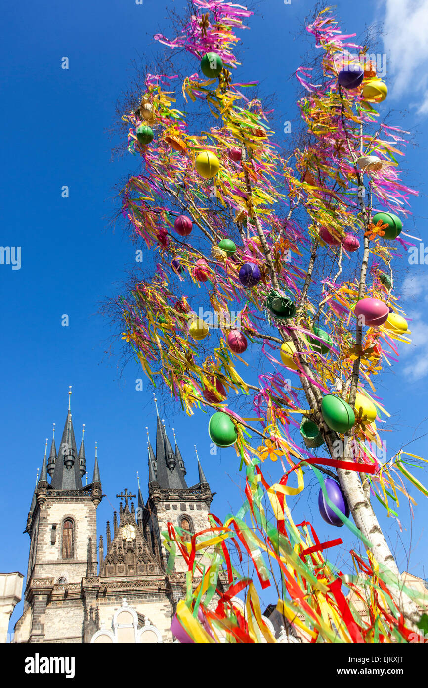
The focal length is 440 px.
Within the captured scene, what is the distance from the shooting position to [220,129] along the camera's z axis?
3949 millimetres

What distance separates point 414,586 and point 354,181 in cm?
288

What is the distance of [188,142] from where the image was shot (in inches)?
151

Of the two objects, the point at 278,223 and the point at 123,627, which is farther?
the point at 123,627

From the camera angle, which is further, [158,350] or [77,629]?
[77,629]

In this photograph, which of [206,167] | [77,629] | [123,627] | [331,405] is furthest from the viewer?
[77,629]

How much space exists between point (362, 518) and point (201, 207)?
9.56 feet

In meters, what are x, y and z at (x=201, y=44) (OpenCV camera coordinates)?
(-0.10, -2.40, 3.54)

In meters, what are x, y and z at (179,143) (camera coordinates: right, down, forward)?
(-0.30, -1.73, 3.82)

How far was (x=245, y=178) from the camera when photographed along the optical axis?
3.59 m

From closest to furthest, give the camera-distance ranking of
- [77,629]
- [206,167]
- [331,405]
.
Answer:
[331,405] < [206,167] < [77,629]

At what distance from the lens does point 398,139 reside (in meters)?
3.50

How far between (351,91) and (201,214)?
59.9 inches

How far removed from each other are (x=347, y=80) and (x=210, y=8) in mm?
1356

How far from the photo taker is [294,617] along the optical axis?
6.53 feet

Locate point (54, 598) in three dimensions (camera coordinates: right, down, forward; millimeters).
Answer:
(-9280, 14731, 25609)

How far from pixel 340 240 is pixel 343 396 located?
140cm

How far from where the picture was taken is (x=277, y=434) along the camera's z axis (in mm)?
3105

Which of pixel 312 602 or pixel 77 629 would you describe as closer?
pixel 312 602

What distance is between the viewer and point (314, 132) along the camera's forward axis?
3660 mm

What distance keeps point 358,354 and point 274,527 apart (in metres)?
1.24

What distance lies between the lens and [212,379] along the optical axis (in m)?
3.48

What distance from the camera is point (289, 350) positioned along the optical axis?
3.05 meters
